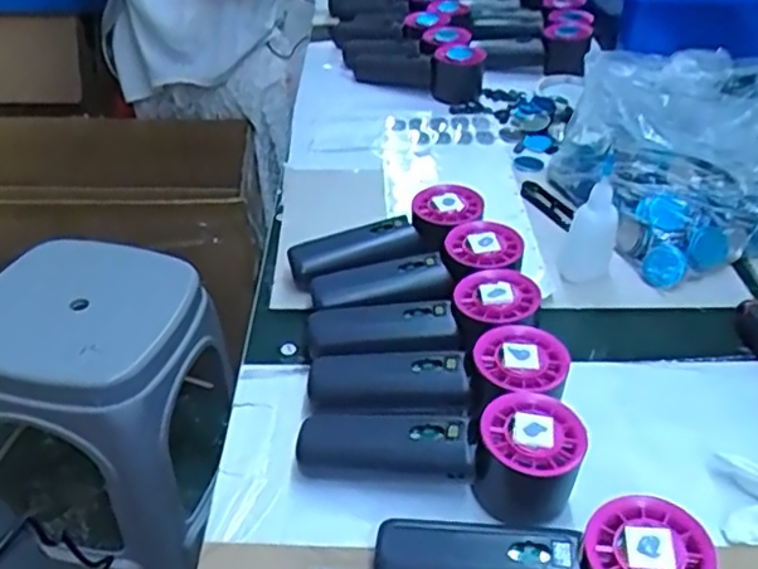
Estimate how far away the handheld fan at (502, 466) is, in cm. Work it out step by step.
Endpoints: (306, 419), (570, 494)
Actual size ≈ 15.8 cm
Size in the image = √((570 − 306)² + (494 − 419)²) = 274 px
Focal length ≈ 730 px
Depth = focal length × actual size ÷ size in the image = 730 × 15.8 ÷ 274 = 42.1 cm
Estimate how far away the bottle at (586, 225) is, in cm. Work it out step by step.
Endpoints: (608, 178), (577, 282)
Actual size ≈ 8.7 cm
Size in the image = √((608 − 577)² + (282 − 178)²) = 109 px
Depth = focal length × actual size ÷ size in the image = 730 × 8.7 ÷ 109 = 58.3 cm
